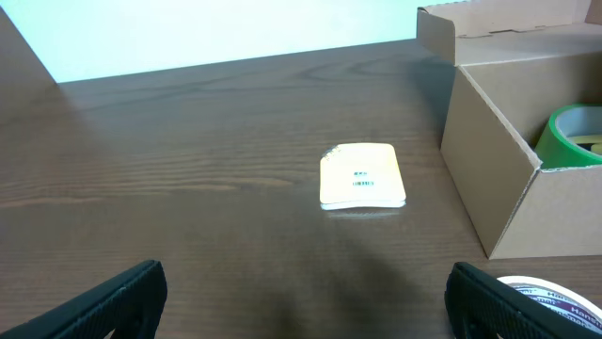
Depth aside, aligning with the box located at column 521, row 46 needs a move of 217mm to the right and 50mm up.
Laterally, the green roll located at column 574, row 123 lies away from the gripper tips by 253mm to the right.
Along the tool axis, the green roll located at column 574, row 123 sits beyond the tool tip by 203mm.
Along the tool axis, the box located at column 521, row 46 sits beyond the tool tip by 254mm.
